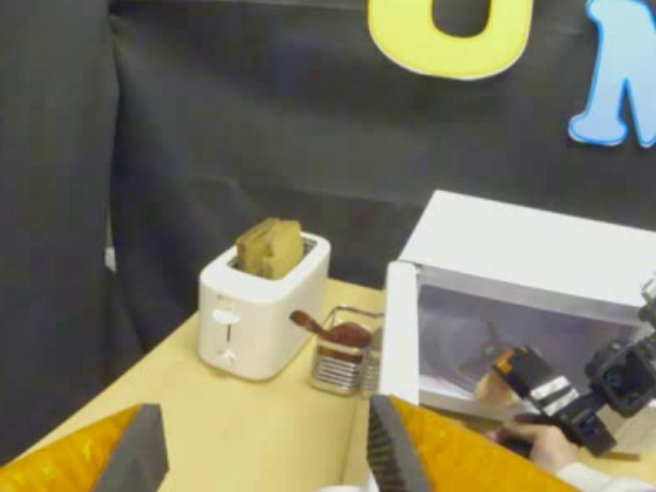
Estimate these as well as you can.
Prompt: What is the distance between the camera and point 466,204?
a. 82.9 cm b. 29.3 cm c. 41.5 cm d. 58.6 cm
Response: a

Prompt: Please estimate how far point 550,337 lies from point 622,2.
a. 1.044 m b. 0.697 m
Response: b

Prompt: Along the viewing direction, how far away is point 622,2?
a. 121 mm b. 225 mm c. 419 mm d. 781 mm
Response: d

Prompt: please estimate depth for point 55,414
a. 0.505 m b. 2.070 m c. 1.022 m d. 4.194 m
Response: c

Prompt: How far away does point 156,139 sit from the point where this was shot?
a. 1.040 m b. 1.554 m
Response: a

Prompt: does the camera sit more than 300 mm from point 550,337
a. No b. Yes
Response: b

